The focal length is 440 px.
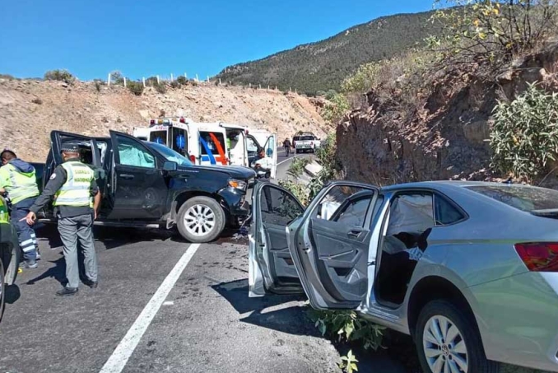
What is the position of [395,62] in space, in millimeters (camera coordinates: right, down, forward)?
(3360, -3585, 12749)

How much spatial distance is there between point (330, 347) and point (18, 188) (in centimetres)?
565

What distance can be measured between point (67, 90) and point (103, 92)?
4.00m

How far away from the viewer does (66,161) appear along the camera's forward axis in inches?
216

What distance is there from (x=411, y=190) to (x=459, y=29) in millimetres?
6269

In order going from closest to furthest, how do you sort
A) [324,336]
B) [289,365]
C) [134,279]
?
[289,365] < [324,336] < [134,279]

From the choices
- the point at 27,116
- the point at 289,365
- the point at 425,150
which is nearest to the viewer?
the point at 289,365

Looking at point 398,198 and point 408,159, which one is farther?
point 408,159

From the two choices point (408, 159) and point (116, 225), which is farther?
point (408, 159)

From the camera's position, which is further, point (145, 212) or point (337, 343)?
point (145, 212)

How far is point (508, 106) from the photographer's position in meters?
6.79

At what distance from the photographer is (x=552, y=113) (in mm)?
6364

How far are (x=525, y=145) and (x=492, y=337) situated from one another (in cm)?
488

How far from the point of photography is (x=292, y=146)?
46.0 meters

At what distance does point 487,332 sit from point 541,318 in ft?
1.08

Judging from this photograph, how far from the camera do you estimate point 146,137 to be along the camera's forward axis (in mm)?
14381

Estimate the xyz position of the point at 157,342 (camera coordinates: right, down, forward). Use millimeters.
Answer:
(-1092, 1406, 3970)

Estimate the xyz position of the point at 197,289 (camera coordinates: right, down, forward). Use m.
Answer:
(-1.02, 1.29, 5.52)

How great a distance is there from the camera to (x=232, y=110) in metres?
59.0

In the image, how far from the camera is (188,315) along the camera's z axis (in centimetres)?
464

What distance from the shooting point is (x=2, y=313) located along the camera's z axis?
4.49m

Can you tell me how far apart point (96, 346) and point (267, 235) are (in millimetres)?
1819

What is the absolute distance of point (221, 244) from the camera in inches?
314
